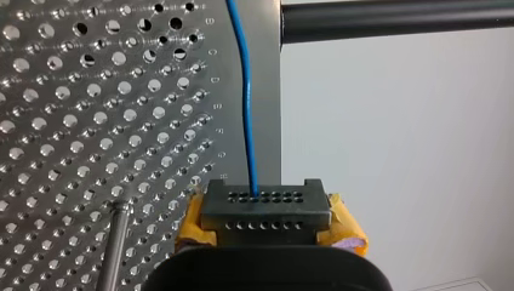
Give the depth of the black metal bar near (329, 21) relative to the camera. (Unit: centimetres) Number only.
29.4
